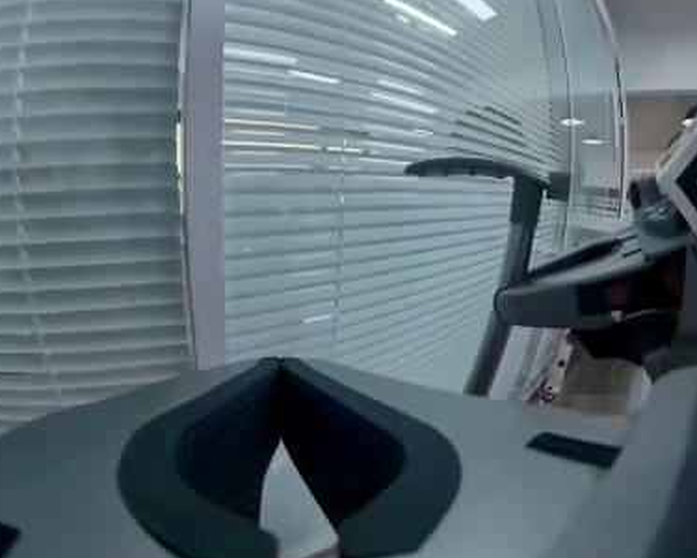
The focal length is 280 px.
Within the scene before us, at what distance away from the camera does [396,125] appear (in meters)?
0.305

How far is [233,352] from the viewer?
0.270 m

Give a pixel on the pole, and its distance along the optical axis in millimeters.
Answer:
(517,248), 193 millimeters

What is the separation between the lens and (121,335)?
19.9cm

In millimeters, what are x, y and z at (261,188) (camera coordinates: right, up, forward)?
(-77, 80, 232)

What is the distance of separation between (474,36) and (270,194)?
1.432 ft

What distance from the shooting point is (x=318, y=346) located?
33.2 centimetres

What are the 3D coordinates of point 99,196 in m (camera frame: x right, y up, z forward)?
(-0.187, 0.056, 0.153)

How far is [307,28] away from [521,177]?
23.2cm

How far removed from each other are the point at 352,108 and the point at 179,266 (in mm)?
234

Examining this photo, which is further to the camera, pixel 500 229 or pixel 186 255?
pixel 500 229

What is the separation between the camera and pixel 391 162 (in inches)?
12.42

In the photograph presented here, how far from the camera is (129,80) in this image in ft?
0.442

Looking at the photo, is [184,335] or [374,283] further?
[374,283]

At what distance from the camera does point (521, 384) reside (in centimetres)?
99.2

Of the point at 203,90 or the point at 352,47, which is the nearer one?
the point at 203,90

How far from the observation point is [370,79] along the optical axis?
10.35 inches

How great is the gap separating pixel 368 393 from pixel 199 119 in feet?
0.728
